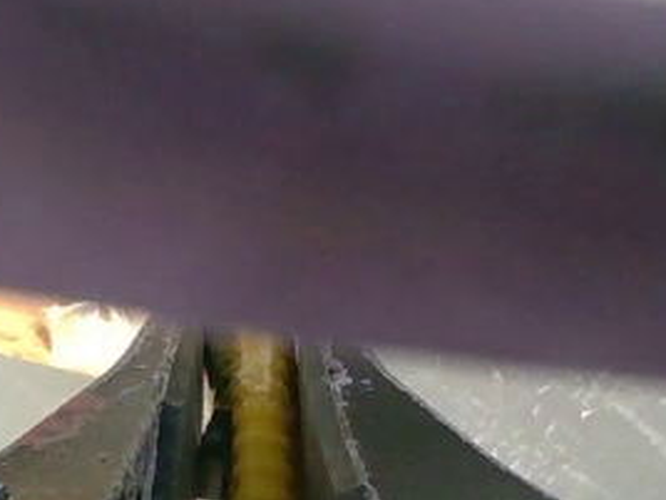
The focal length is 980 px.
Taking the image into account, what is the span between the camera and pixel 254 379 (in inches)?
4.98

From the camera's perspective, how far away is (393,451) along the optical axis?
8.8 cm

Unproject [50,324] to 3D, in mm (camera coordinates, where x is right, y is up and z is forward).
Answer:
(-61, -16, 210)

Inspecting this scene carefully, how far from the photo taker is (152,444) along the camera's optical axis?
90mm

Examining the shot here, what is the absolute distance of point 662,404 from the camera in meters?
0.287

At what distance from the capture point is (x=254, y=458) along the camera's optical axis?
0.383 feet

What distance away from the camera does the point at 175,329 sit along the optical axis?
4.87 inches

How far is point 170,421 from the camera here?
0.315 feet

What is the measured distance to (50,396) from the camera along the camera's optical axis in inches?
11.60

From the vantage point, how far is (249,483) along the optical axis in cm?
11.4
